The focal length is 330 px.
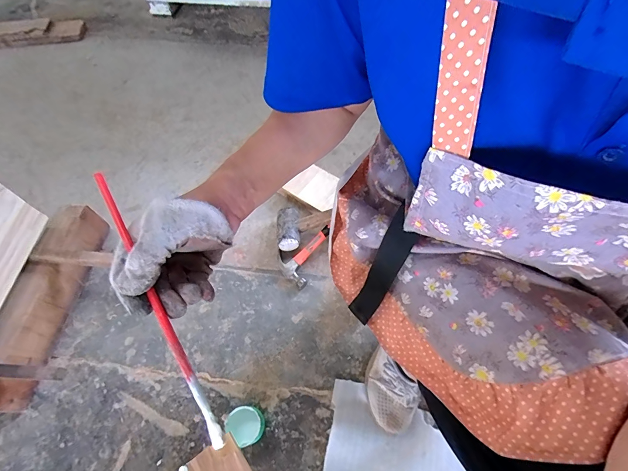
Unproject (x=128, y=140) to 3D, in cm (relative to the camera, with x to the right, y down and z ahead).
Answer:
(-56.7, -28.9, 100.6)

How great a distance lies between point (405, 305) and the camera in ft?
1.224

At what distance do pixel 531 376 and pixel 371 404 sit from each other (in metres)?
0.409

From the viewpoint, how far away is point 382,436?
615 mm

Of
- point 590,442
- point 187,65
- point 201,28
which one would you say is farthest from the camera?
point 201,28

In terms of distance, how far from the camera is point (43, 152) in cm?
95.6

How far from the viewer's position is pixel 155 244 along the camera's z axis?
25.4 centimetres

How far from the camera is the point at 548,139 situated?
0.209m

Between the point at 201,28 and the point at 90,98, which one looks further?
the point at 201,28

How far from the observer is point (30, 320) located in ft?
2.083

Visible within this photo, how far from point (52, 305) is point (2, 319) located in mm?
81

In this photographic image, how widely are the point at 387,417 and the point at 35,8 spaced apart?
6.485 feet

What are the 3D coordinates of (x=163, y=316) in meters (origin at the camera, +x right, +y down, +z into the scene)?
(-0.116, 0.062, 0.255)

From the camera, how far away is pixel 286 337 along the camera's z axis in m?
0.710

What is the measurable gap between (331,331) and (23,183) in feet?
2.983

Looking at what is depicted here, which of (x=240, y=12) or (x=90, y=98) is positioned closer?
(x=90, y=98)

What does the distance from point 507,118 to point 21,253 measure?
831 millimetres

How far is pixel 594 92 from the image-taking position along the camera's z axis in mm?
174

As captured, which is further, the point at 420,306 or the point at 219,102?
the point at 219,102

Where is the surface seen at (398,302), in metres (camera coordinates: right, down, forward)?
(0.098, 0.078, 0.382)

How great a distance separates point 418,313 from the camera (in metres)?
0.357

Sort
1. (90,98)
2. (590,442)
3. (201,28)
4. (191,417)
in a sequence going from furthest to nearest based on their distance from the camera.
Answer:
(201,28) > (90,98) > (191,417) > (590,442)

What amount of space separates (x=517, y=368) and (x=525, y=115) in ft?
0.668
